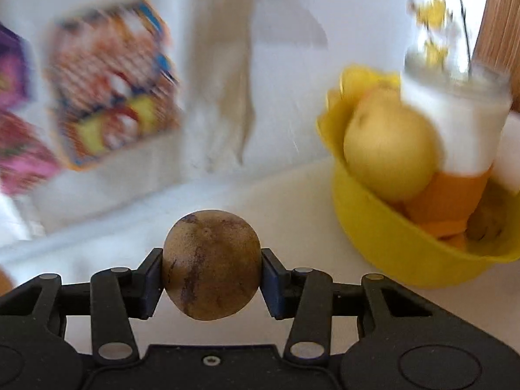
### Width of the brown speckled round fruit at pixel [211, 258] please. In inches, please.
about 1.5 inches

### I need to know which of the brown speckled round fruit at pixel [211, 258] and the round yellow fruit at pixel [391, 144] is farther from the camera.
the round yellow fruit

